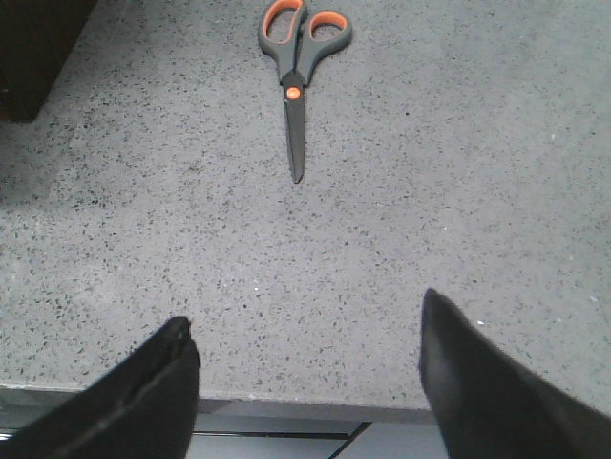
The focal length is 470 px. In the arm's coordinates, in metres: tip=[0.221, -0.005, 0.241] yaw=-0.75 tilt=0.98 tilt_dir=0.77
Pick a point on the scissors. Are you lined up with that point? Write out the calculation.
Scissors: at (296, 54)
Spot straight below the gripper: (294, 449)
Offset right in the picture ≈ 0.002 m
Offset up in the picture ≈ 0.289 m
Picture right, in the arm's axes = (cos(yaw), sin(yaw)) = (cos(-0.75), sin(-0.75)) = (0.732, -0.682)
Picture up, in the arm's axes = (-sin(yaw), cos(yaw)) = (0.682, 0.732)
Move = offset right * picture right + offset up * picture up = 0.002 * (0.732, -0.682) + 0.289 * (0.682, 0.732) = (0.199, 0.210) m
Goal = tip + move = (0.221, -0.005) + (0.199, 0.210) = (0.420, 0.205) m
Length of the move = sqrt(0.199^2 + 0.210^2) = 0.289 m
Lined up (within 0.02 m)? 0.289 >= 0.02, so no
